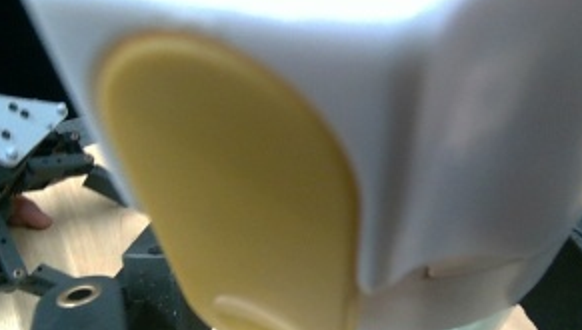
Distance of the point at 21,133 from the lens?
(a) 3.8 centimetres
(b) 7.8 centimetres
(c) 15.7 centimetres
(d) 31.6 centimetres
d
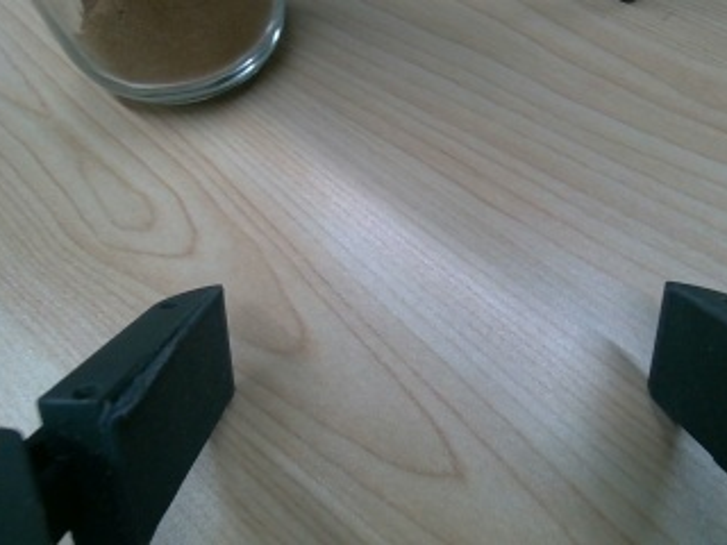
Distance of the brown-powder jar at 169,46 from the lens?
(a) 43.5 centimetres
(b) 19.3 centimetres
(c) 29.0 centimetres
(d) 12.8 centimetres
d
